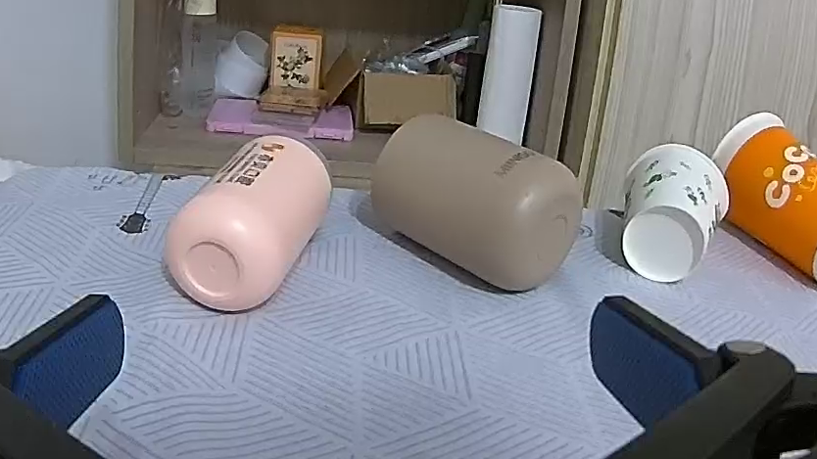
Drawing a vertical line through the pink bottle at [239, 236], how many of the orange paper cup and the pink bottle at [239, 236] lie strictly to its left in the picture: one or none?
none
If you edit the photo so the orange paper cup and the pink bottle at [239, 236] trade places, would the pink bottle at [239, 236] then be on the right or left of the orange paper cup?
right
